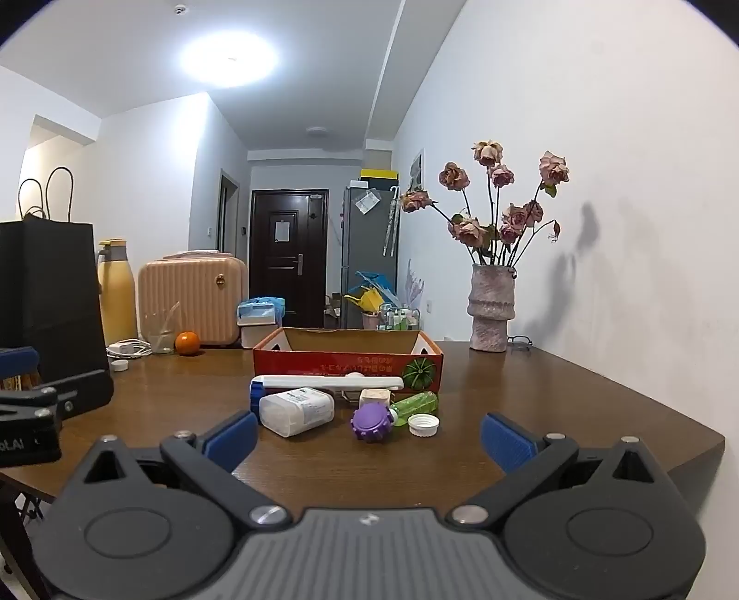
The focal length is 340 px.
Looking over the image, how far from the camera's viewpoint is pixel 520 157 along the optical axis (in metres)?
1.025

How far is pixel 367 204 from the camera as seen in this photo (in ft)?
10.733

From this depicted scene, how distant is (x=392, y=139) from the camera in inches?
142.72

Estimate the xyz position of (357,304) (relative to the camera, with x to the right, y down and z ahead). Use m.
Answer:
(-0.125, -0.260, 3.145)

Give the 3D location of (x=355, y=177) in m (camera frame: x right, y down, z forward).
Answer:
(-0.234, -2.352, 4.813)

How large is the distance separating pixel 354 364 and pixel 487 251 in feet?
1.685

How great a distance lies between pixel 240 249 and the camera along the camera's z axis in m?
4.583

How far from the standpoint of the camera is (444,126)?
1.827 m

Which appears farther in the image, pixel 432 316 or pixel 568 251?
pixel 432 316

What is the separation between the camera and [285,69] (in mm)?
2253

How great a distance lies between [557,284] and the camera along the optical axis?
88.5 centimetres

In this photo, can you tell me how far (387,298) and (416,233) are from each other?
612mm

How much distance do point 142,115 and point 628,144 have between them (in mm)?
3856

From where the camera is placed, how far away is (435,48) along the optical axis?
68.43 inches

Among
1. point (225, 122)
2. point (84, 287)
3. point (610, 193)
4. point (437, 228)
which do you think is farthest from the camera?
point (225, 122)

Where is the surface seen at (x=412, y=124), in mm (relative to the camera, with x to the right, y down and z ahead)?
(365, -1865, 2654)

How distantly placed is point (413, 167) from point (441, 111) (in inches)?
28.88

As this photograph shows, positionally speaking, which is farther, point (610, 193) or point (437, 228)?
point (437, 228)

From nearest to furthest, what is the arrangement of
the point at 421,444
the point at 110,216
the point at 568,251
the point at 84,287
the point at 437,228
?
the point at 421,444, the point at 84,287, the point at 568,251, the point at 437,228, the point at 110,216

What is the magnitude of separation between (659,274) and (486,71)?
1269 mm

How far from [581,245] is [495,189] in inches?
24.37

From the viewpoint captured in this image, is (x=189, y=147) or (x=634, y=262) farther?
(x=189, y=147)

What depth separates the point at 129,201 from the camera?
250.1 cm
